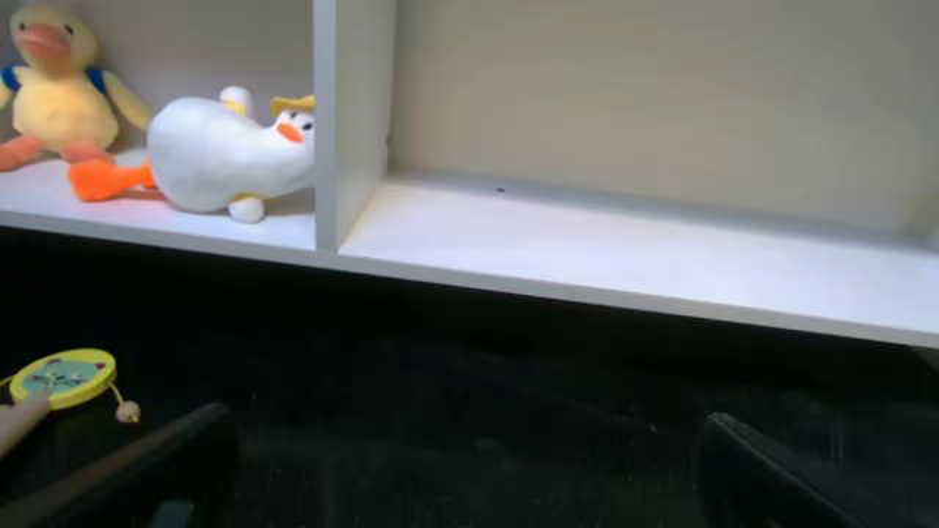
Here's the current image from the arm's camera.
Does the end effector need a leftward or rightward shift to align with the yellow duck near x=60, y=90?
Left!
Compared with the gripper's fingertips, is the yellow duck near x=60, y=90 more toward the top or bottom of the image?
The yellow duck near x=60, y=90 is nearer the top of the image than the gripper's fingertips.
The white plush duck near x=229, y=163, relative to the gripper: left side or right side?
That's left.
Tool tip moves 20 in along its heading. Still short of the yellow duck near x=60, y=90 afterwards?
no
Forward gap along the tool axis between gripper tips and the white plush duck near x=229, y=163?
22.9 cm forward.
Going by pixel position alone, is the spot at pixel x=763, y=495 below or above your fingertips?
In the frame, the spot at pixel x=763, y=495 is below the fingertips.
